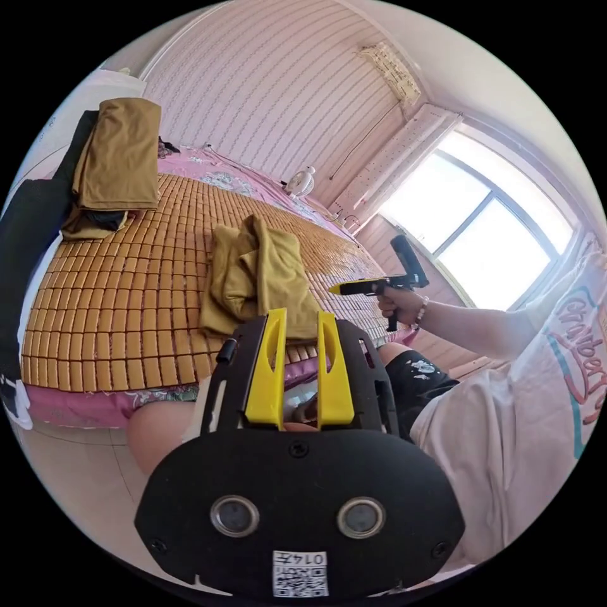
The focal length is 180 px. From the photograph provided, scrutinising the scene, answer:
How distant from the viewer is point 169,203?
1.185 ft

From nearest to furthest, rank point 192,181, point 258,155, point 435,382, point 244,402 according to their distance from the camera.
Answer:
point 244,402, point 435,382, point 192,181, point 258,155

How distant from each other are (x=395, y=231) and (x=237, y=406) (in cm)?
219.5

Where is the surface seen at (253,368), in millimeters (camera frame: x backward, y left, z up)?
(-78, 24, -27)

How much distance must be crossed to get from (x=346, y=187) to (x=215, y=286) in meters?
2.46

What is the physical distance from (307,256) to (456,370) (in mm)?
1627

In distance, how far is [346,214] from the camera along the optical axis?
2.03m

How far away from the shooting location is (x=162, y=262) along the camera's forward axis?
254 mm

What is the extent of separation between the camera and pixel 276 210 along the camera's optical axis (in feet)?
2.64

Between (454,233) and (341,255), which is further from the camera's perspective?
(454,233)

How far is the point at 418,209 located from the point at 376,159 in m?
0.86

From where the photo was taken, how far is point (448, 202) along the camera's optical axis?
4.397ft

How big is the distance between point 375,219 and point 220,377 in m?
2.31

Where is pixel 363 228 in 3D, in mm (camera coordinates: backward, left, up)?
(-1997, -713, 1001)

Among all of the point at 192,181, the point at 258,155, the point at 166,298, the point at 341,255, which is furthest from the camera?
the point at 258,155

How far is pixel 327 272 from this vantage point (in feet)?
2.10

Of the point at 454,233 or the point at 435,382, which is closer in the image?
the point at 435,382

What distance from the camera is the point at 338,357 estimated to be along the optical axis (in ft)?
0.28

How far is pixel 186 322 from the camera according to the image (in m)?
0.23

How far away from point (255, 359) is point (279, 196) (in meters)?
1.25

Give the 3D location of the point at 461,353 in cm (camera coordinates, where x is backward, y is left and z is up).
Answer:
(-124.1, -144.7, -40.7)

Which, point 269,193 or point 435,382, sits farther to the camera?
point 269,193

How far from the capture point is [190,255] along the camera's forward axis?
30.2 cm
